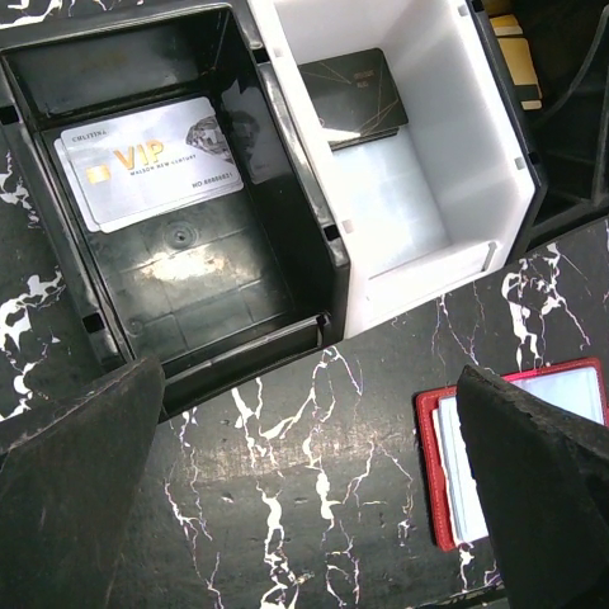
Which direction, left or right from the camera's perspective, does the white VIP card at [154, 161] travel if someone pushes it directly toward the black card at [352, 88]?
right
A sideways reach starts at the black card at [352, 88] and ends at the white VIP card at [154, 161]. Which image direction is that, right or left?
left
